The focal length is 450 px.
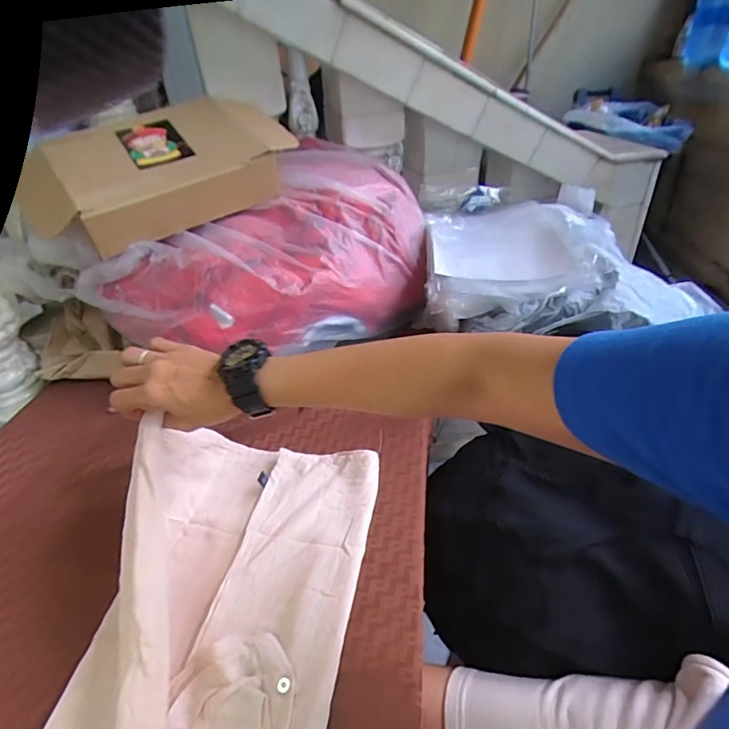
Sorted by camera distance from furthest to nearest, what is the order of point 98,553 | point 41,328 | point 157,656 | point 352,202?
point 41,328 → point 352,202 → point 98,553 → point 157,656

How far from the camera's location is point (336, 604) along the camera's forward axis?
1.470ft

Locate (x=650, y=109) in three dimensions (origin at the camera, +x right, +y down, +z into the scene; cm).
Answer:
(131.7, -117.3, 207.7)

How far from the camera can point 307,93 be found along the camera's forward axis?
1869 mm

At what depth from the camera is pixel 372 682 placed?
0.403m

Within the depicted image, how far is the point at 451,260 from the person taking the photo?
697 millimetres

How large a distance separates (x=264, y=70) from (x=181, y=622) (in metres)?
0.803

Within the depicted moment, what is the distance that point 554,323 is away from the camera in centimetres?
67.8

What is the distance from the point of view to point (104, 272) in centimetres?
60.7

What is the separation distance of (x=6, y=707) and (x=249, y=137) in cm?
70.8

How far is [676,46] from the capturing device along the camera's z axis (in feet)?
6.643

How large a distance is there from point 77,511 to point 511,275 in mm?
665

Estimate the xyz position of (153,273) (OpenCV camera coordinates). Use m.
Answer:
(-0.279, -0.120, 0.594)

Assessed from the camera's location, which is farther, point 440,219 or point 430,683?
point 440,219

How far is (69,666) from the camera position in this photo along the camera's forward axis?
42.6cm

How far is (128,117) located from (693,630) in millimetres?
1049

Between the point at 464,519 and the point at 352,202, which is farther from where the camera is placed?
the point at 352,202

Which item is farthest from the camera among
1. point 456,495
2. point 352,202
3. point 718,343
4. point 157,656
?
point 352,202

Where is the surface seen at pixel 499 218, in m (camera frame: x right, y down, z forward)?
(0.259, -0.278, 0.860)

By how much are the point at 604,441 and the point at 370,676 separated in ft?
1.008

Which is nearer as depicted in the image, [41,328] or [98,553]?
[98,553]

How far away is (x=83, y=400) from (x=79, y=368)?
0.169ft

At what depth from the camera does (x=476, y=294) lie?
622mm
